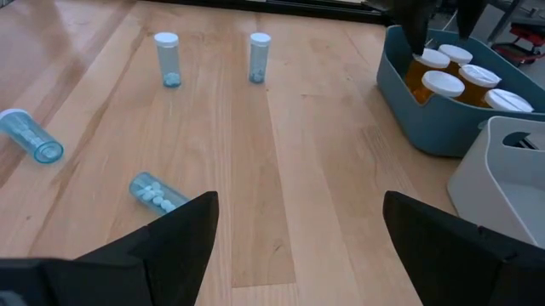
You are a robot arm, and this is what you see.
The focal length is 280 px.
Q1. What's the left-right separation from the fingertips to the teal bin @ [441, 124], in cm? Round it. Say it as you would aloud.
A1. Right: sixteen centimetres.

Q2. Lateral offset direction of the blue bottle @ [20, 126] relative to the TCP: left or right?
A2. Left.

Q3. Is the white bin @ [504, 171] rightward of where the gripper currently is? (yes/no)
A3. Yes.

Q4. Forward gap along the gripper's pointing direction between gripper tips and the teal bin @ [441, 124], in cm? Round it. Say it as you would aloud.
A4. Eighteen centimetres.

